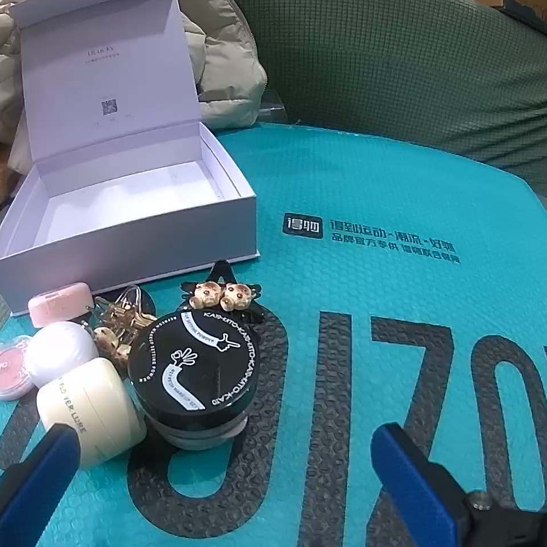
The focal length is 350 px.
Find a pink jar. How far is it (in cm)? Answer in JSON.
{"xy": [57, 303], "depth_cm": 22.0}
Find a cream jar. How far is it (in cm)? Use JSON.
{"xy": [92, 411], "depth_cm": 15.9}
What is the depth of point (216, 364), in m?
0.17
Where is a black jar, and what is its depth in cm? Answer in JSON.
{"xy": [194, 374], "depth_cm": 16.6}
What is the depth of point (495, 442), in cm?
17.4
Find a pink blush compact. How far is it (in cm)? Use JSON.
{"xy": [0, 369], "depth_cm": 22.1}
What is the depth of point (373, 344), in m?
0.23
